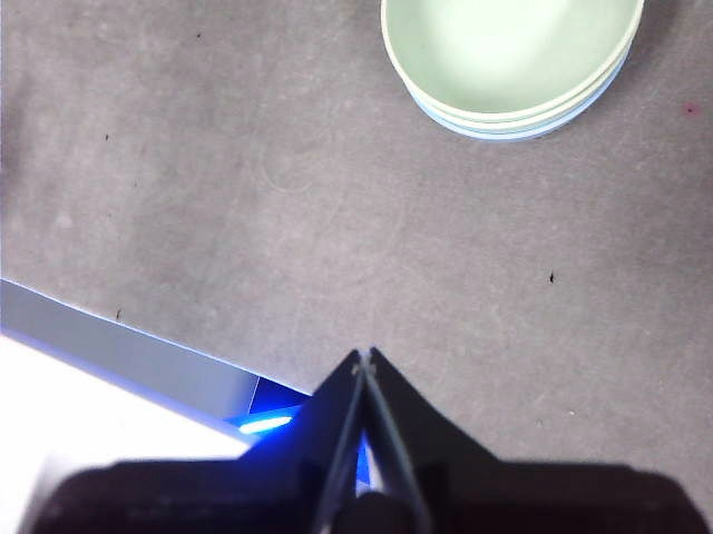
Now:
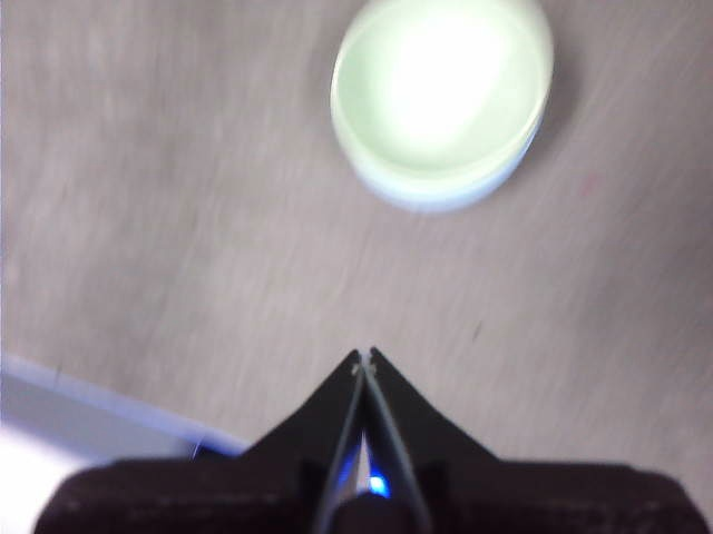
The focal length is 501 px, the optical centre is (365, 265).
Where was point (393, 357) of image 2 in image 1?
[455, 305]
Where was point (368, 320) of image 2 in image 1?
[427, 266]
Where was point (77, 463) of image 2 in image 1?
[141, 408]
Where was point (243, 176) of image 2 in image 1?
[288, 111]
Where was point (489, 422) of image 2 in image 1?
[562, 374]
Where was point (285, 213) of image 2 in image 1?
[334, 150]
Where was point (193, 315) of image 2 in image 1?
[244, 262]
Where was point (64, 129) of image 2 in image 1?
[100, 68]
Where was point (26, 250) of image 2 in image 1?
[74, 198]
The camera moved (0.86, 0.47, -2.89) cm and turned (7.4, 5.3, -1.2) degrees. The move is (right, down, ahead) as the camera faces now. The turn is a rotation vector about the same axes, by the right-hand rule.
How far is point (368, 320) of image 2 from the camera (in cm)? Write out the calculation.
Match in image 1: (427, 266)
Lens distortion: small
With the camera's turn undone = (427, 266) rotated by (-7.4, -5.3, 1.2) degrees = (380, 332)
Disparity in x = 380 - 368 = 12 px
Pixels from centre = 380 - 365 = 15 px
Depth = (focal length * move right - pixels from centre * move ahead) / disparity = (501 * 0.86 - 15 * (-2.89)) / 12 = (430.86 - (-43.35)) / 12 = 474.21 / 12 = 39.5 cm
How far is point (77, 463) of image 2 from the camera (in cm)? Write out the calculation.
Match in image 1: (141, 408)
Lens distortion: small
With the camera's turn undone = (141, 408) rotated by (-7.4, -5.3, 1.2) degrees = (66, 485)
Disparity in y = 485 - 463 = 22 px
Pixels from centre = 485 - 265 = 220 px
Depth = (focal length * move down - pixels from centre * move ahead) / disparity = (501 * 0.47 - 220 * (-2.89)) / 22 = (235.47 - (-635.8)) / 22 = 871.27 / 22 = 39.6 cm
